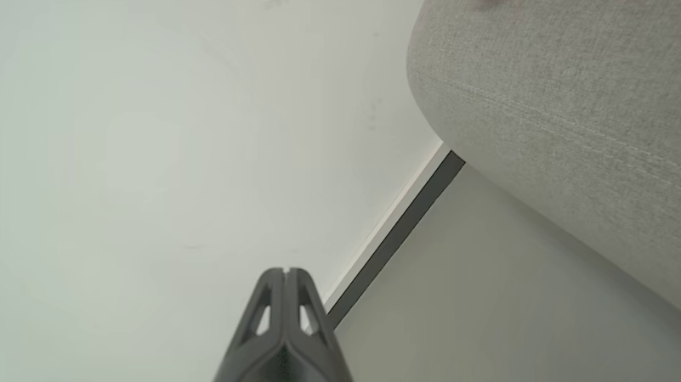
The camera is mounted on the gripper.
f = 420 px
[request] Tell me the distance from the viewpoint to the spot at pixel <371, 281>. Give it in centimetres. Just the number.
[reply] 87.5
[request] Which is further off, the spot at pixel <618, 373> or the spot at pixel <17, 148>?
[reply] spot at pixel <17, 148>
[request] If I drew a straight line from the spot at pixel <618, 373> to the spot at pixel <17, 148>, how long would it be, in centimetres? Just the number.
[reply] 85.8
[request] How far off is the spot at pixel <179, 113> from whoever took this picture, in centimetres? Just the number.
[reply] 64.8
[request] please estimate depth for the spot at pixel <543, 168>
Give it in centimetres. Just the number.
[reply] 27.9
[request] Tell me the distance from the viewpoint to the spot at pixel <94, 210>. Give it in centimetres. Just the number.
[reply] 66.8
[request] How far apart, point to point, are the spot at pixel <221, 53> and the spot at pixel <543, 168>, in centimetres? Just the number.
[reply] 50.3
